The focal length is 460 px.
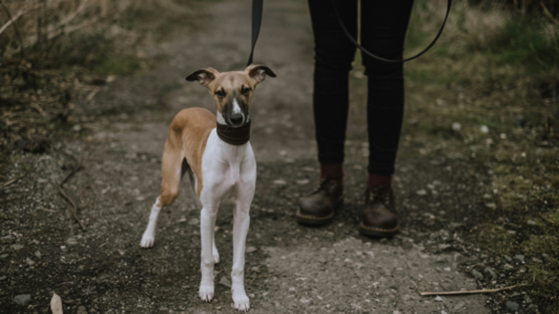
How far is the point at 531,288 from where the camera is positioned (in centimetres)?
231

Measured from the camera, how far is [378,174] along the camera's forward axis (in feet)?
9.38

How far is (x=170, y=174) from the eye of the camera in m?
2.50

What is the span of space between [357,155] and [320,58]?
53.3 inches

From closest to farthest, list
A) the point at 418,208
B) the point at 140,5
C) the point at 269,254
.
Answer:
the point at 269,254
the point at 418,208
the point at 140,5

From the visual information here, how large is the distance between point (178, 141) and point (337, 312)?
47.9 inches

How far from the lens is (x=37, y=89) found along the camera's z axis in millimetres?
4211

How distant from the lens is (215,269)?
8.20 feet

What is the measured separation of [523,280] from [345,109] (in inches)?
53.2

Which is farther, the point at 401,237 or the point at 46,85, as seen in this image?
the point at 46,85

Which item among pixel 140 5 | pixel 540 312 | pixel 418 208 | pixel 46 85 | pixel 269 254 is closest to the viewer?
pixel 540 312

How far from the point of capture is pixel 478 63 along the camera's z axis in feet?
17.8

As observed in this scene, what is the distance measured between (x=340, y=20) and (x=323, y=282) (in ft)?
4.68

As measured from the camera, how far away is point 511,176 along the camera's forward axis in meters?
3.36

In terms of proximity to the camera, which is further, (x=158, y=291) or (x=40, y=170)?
(x=40, y=170)

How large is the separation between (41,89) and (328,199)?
9.66 ft

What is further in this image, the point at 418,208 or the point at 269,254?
the point at 418,208

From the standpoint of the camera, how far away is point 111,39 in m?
5.64

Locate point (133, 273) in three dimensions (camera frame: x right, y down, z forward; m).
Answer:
(-0.75, 0.60, 2.39)

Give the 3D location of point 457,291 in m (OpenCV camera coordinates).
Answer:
(0.89, 0.67, 2.33)

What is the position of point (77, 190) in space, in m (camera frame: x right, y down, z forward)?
(-1.34, 0.22, 3.08)

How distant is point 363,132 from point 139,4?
445cm

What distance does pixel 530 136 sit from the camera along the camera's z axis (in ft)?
12.9
